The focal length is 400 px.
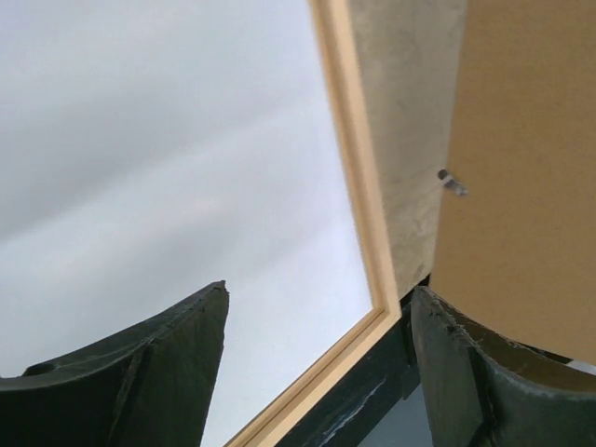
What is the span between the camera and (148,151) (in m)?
0.213

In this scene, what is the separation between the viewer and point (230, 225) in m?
0.254

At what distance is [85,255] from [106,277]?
1.6cm

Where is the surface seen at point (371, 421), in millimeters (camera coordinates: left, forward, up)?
(-78, 414, -210)

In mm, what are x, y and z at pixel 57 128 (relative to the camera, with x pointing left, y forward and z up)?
(105, 187, 42)

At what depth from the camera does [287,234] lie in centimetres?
28.4

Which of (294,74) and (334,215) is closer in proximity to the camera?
(294,74)

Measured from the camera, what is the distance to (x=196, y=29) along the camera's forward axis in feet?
0.704

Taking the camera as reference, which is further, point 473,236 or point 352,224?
point 352,224

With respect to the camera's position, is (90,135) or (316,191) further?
(316,191)

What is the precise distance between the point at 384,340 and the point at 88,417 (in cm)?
36.1

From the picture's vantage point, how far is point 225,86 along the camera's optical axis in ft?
0.759

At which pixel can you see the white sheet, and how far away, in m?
[127, 185], 0.211 m

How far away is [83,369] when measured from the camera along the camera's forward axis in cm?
7.5

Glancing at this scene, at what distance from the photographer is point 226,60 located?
8.99 inches

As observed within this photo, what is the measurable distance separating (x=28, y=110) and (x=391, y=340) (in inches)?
13.75

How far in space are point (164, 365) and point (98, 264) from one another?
0.137 m

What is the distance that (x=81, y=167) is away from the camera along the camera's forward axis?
0.197m
